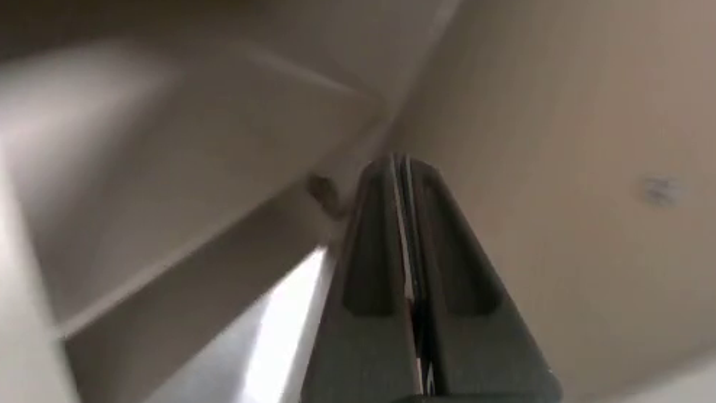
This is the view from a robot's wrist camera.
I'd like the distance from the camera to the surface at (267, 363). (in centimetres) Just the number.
73.4
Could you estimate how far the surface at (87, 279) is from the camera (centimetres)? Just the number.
31.3
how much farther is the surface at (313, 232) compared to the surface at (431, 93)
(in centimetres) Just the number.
21.3
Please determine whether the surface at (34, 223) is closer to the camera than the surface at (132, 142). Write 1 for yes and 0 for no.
1
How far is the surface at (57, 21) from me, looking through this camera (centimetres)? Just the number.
43.2
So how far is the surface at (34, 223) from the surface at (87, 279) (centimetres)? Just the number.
5.5
